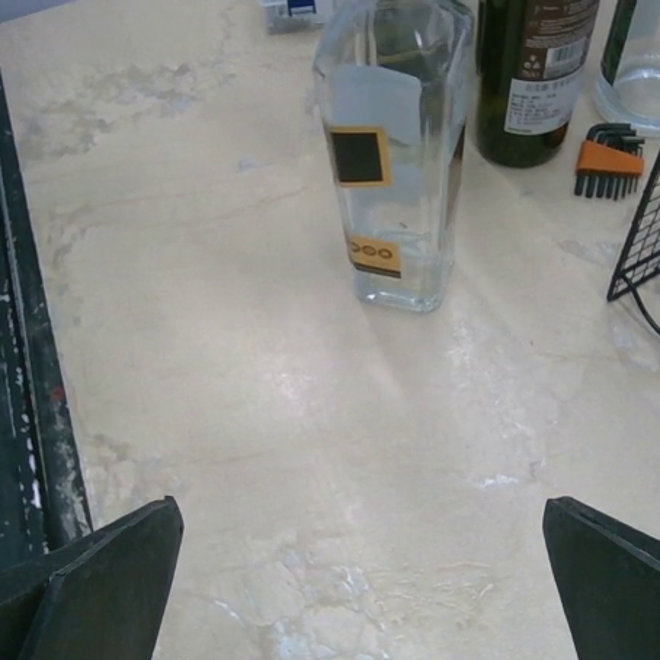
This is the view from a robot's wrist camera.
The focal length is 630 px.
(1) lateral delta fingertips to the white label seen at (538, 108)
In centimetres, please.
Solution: 12.8 cm right.
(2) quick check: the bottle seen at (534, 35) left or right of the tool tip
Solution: Right, no doubt.
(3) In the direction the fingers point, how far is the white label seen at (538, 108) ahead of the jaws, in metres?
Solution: 0.371 m in the pointing direction.
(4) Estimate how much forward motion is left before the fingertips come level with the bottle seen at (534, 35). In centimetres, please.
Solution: 35.8 cm.
